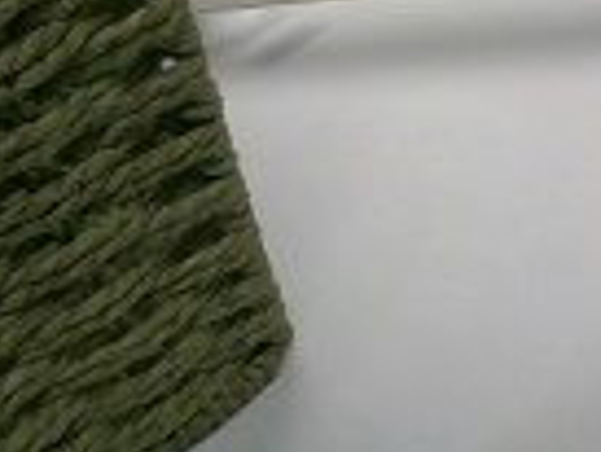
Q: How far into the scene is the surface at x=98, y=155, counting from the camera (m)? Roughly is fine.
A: 0.14 metres
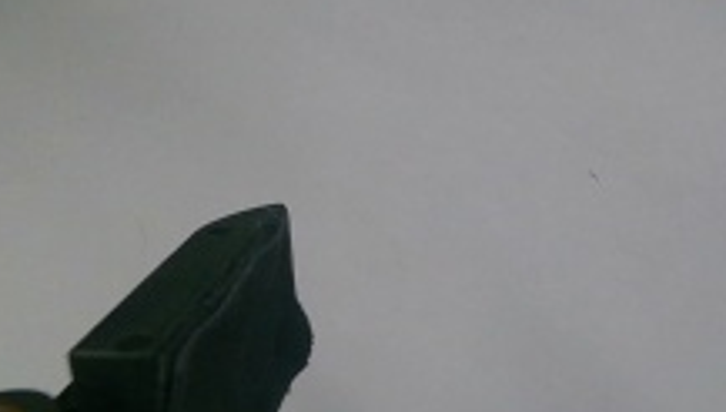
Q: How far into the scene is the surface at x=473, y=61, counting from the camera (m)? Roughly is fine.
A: 0.29 metres
